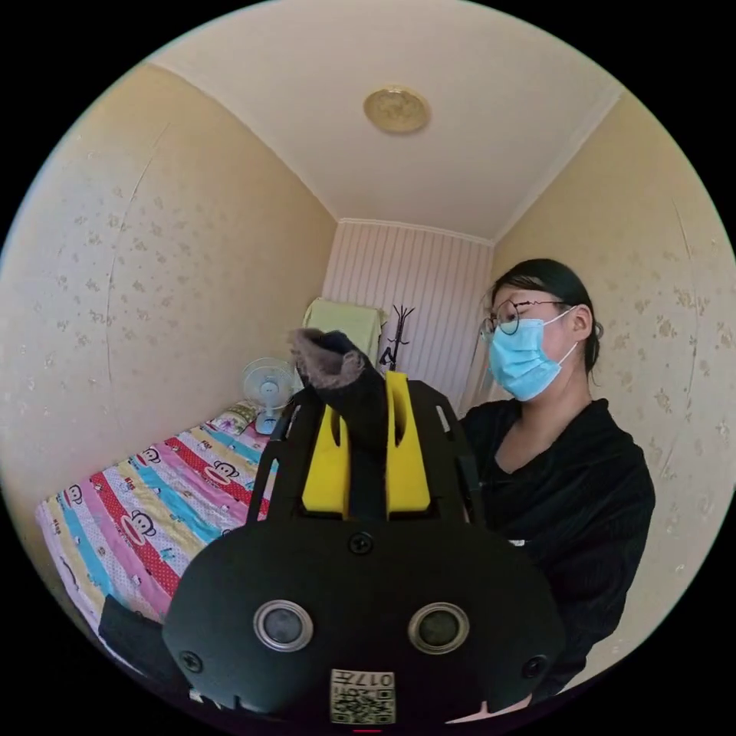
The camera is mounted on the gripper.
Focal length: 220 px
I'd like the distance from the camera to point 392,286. 300.1 centimetres
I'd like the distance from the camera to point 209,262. 124.0 centimetres
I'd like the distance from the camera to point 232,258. 144.7 centimetres
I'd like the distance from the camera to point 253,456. 140.5 centimetres
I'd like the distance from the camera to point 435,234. 282.0 centimetres
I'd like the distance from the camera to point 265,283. 195.6 centimetres
